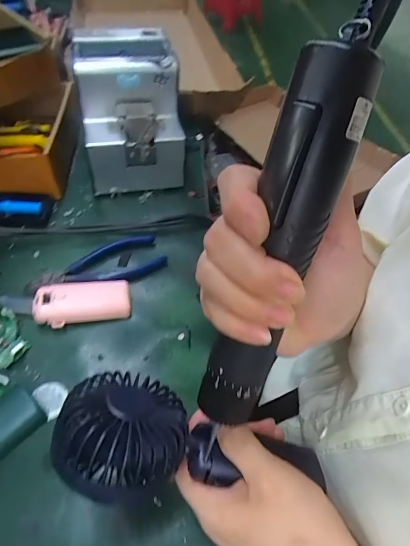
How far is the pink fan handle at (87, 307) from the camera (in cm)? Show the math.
Edge pixels: (31, 309), (130, 298)
True span: about 10.4 cm
Span in the image = sqrt((130 - 31)^2 + (309 - 298)^2) = 100 px
Focal length: about 370 px
Depth = focal length * true span / span in the image = 370 * 10.4 / 100 = 38.5 cm
